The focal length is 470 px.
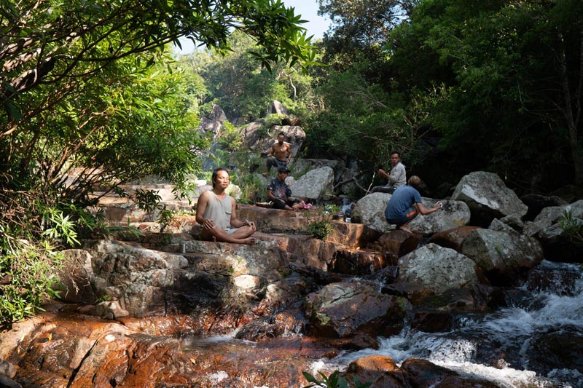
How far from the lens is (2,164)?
18.3 ft

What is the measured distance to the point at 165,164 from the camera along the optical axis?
7234 millimetres

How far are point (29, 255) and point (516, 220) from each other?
29.5 ft

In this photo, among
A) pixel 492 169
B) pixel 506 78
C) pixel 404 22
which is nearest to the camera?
pixel 506 78

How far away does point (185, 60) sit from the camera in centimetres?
5844

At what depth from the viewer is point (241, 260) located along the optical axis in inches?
283

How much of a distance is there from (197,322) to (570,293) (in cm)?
585

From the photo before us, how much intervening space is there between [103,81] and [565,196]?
11199 mm

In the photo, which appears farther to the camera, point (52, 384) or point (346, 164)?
point (346, 164)

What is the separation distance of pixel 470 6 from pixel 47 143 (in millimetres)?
12105

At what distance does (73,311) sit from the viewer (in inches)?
219

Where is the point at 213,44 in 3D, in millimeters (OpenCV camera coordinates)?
(-661, -1267, 3945)

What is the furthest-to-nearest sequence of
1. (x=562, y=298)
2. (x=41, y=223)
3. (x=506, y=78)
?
(x=506, y=78) > (x=562, y=298) > (x=41, y=223)

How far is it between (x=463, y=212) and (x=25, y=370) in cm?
916

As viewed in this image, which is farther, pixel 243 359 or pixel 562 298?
pixel 562 298

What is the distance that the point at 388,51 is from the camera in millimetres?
19547

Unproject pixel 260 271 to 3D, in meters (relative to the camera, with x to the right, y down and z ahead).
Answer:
(-0.49, 1.22, 7.40)

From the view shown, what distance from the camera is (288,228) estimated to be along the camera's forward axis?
10.1 metres

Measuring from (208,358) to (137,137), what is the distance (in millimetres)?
3289

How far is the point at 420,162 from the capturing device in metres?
15.9

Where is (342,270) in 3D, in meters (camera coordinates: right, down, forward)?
(0.96, 1.43, 8.76)

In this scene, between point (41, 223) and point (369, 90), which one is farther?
point (369, 90)

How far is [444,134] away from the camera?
1466cm
